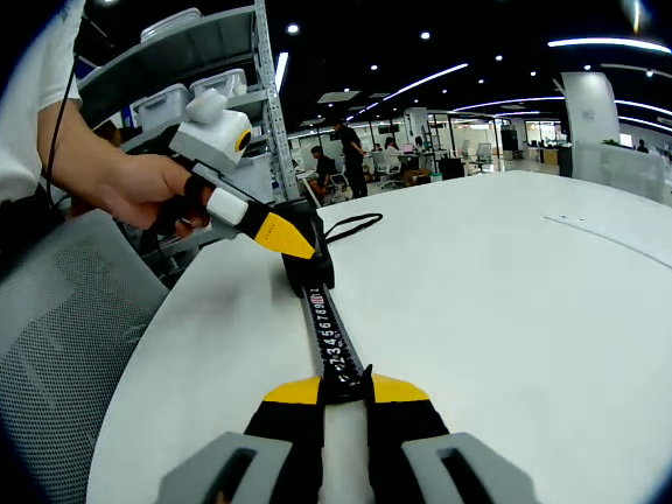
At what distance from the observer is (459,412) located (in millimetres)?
89

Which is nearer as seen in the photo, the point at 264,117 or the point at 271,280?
the point at 271,280

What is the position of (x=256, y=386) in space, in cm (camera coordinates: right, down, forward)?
(-5.1, 8.4, 13.3)

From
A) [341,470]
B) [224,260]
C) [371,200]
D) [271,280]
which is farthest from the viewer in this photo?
[371,200]

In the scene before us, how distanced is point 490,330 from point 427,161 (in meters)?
5.171

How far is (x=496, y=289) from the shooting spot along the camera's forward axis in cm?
16.7

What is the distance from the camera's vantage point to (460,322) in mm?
147

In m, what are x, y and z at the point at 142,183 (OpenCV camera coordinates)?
(-0.178, -0.064, 0.169)

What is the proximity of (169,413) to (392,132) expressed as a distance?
20.302ft

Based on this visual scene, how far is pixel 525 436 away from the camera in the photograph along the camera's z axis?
0.199 feet

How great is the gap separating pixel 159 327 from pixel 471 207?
50.5cm

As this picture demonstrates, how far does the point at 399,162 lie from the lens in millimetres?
4813

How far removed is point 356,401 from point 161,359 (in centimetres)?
18.0

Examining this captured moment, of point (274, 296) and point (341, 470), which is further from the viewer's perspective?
point (274, 296)

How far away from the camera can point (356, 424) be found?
9.9cm

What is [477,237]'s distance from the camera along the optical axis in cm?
26.8

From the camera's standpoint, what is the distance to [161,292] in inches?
12.53

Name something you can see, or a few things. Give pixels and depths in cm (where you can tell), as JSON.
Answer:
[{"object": "blade", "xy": [334, 340], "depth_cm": 14.5}, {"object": "black tape measure case", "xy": [309, 274], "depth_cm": 21.7}, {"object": "white power strip", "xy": [624, 243]}, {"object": "grey mesh chair", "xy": [54, 357]}]
